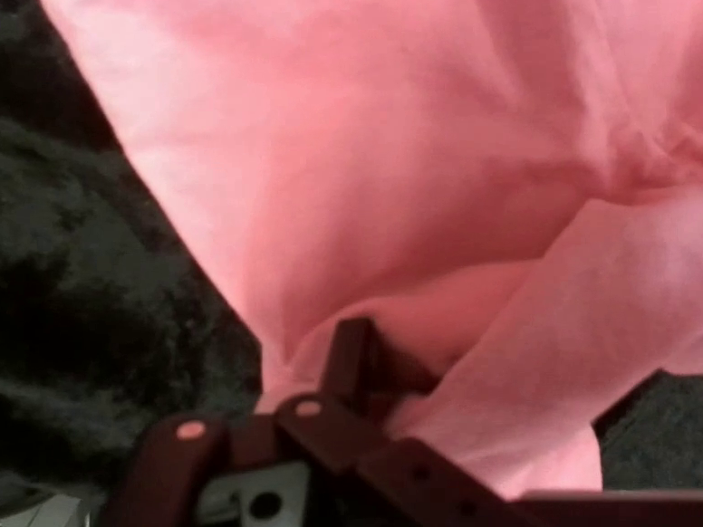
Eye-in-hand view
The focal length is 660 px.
**Question:** Check whether the camera can see a pink cloth. True or false?
**Answer:** true

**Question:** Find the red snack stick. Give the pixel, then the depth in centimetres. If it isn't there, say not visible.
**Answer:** not visible

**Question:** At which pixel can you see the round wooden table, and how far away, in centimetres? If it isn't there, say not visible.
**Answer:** not visible

